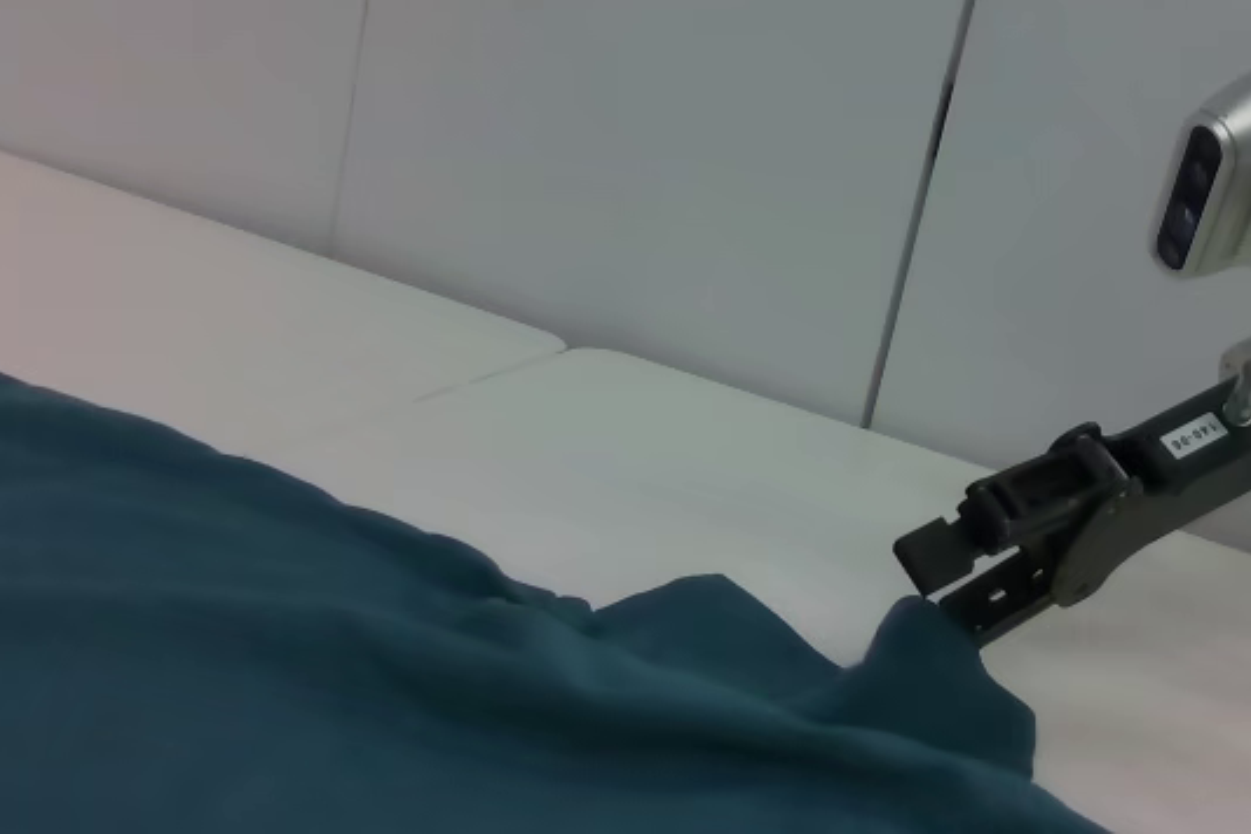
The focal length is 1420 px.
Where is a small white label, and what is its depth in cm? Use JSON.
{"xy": [1205, 429], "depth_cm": 53.2}
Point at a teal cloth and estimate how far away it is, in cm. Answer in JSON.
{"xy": [195, 645], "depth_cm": 43.9}
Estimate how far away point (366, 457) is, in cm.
63.8
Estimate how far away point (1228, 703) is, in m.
0.579
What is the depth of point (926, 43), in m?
0.820
